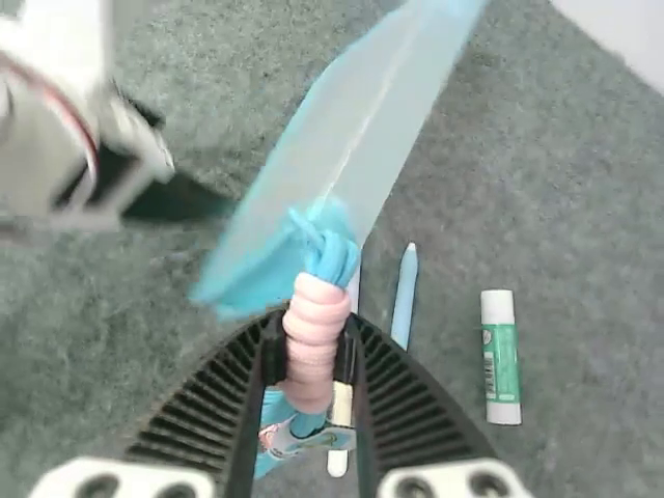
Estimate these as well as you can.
Compute the depth of the blue pen at (x=404, y=296) in camera coordinates. I need it in centimeters.

The camera is 29.6 cm from the blue pen at (x=404, y=296).

Any idea how far the spot at (x=350, y=263) is from the white pen at (x=336, y=459)? I need it in centimeters.

Straight line: 17.6 cm.

What's the distance from my viewpoint to the spot at (x=215, y=393)? I need it in centimeters.

It's roughly 9.5 cm from the lens.

What's the depth of the glue stick at (x=500, y=357) in this frame? I need it in centimeters.

About 28.8 cm from the camera.

